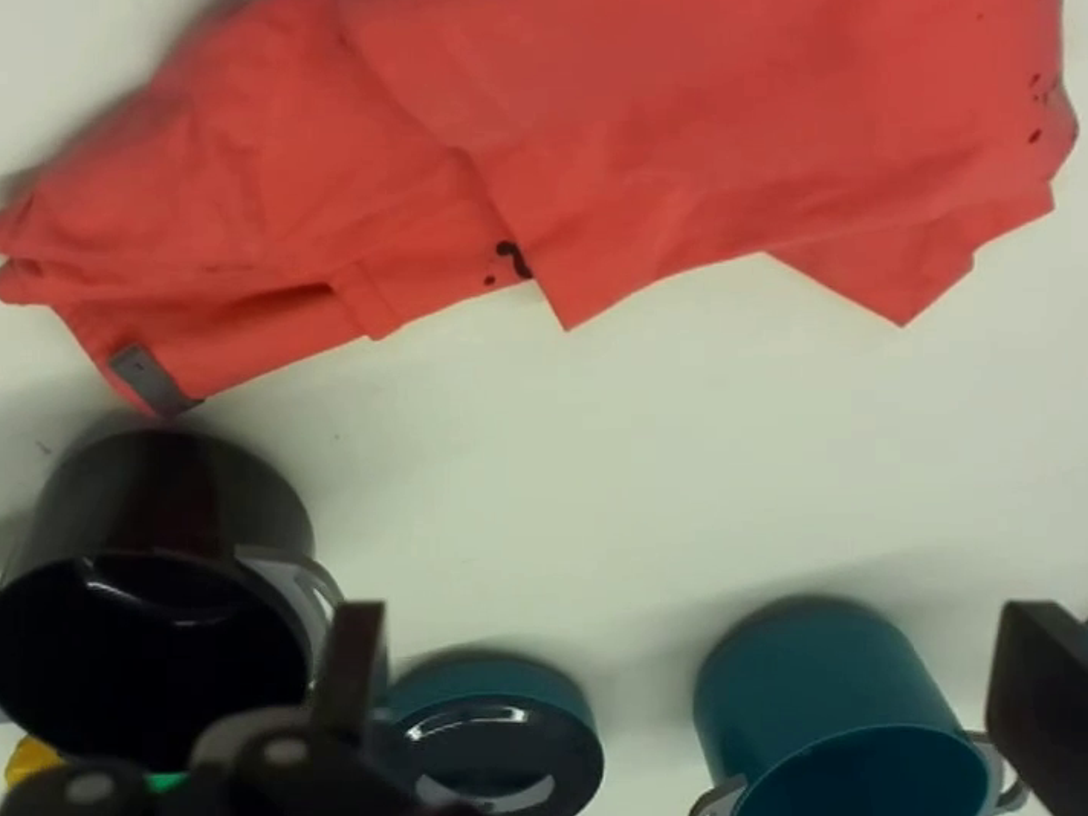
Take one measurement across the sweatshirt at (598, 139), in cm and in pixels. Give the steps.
Physical size ≈ 31.6 cm
Endpoints: (2, 206), (1062, 87)
Size in pixels = √((1062 - 2)² + (206 - 87)²) = 1067 px
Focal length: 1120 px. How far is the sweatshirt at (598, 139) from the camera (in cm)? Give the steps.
Distance from the camera = focal length · physical size / size in pixels = 1120 · 31.6 / 1067 = 33.2 cm
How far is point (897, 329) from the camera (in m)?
0.429
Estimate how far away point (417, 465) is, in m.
0.447
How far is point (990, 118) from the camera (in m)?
0.312
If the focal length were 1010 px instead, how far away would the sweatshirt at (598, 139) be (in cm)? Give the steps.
Distance from the camera = focal length · physical size / size in pixels = 1010 · 31.6 / 1067 = 29.9 cm
